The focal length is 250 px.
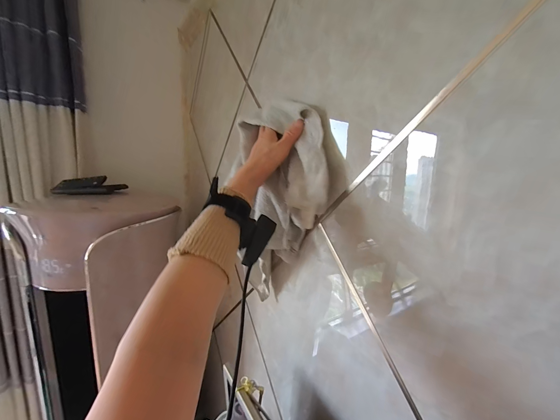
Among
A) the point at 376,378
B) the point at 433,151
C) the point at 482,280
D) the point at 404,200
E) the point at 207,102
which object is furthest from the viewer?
the point at 207,102

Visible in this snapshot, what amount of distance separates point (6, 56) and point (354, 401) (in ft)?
3.937

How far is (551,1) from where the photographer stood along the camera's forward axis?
173 mm

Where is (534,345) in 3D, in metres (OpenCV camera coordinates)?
(0.200, 0.106, 0.193)

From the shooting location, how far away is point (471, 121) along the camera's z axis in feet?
0.708

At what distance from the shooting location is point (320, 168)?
0.345 m

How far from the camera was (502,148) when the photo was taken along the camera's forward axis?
20.2 centimetres

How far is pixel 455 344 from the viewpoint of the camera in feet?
0.773

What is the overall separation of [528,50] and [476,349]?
0.249m

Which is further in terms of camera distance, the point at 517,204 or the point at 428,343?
the point at 428,343

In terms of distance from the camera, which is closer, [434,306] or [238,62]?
[434,306]

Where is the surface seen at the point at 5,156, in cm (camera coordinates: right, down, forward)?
(-81.0, -15.9, 72.7)

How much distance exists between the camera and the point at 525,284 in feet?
0.648

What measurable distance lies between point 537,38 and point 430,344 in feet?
0.907

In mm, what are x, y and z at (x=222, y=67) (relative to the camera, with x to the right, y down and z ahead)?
(-158, -395, 681)

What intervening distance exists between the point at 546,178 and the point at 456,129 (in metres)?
0.075

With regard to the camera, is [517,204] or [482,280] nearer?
[517,204]

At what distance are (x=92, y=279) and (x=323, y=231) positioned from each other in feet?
1.927

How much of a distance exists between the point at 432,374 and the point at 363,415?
0.148 meters

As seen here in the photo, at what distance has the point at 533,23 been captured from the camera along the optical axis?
181 millimetres

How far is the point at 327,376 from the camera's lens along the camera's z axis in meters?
0.401

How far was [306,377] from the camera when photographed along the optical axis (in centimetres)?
44.4

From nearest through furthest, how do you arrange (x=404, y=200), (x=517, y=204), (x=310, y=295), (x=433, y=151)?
(x=517, y=204)
(x=433, y=151)
(x=404, y=200)
(x=310, y=295)
